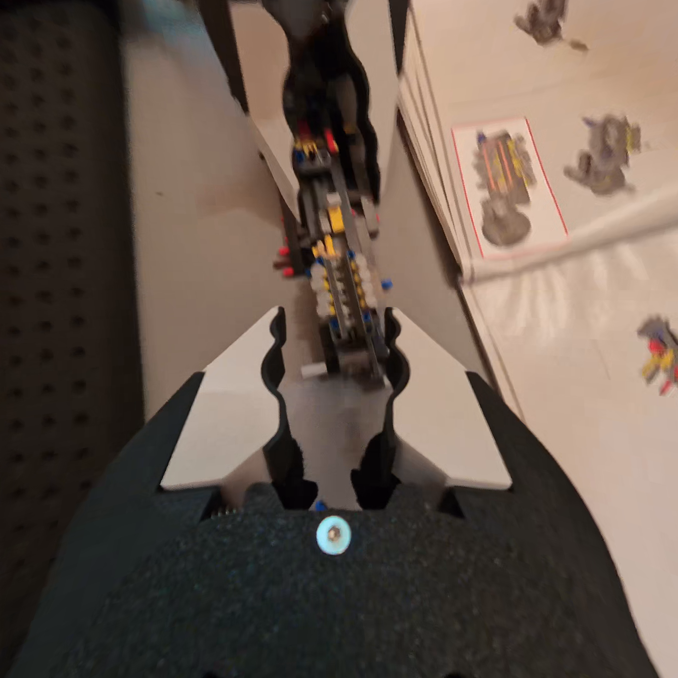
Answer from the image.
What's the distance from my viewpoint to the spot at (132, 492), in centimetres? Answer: 6.0 cm
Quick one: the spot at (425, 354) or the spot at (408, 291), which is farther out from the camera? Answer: The spot at (408, 291)
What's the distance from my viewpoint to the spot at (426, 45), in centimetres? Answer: 21.0 cm
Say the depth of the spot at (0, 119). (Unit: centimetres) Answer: 21.2 cm
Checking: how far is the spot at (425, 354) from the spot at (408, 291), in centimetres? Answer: 10.9 cm
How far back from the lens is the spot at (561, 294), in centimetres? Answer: 18.7 cm
